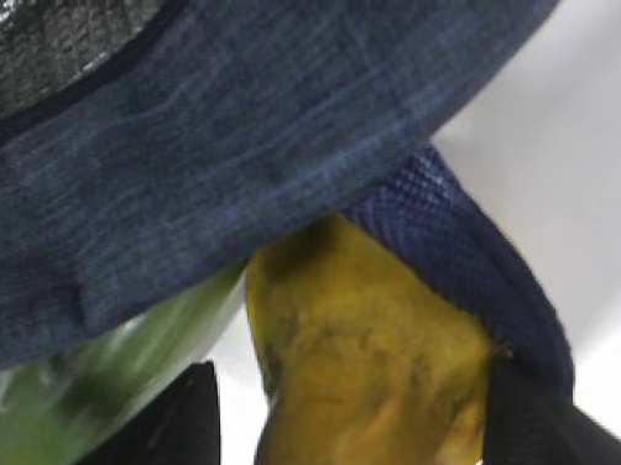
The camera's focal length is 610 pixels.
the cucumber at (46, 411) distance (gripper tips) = 6.3 cm
